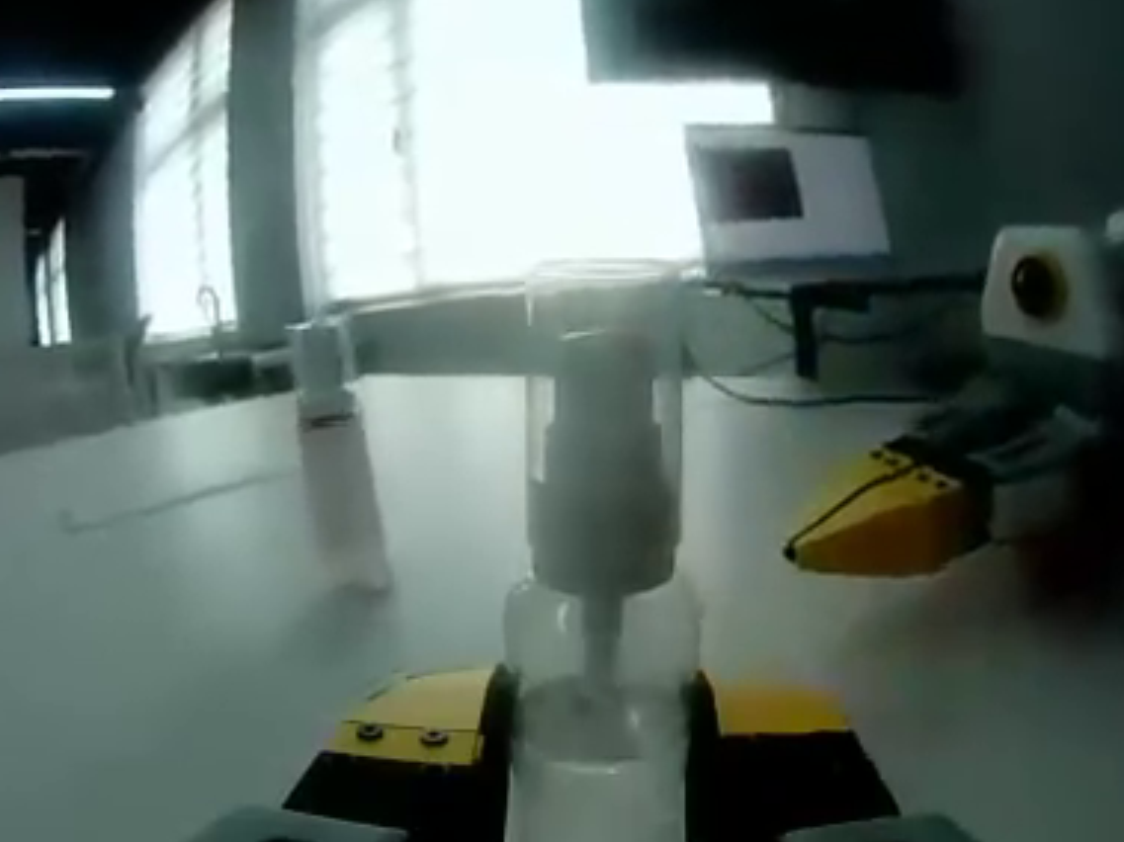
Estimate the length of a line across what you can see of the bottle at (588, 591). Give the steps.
Actual size ≈ 2.8 cm
Endpoints: (514, 591), (692, 591)
Size in the image = 692 - 514 = 178 px
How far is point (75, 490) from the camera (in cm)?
47.8
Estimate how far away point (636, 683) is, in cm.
8.7
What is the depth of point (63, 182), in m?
4.00
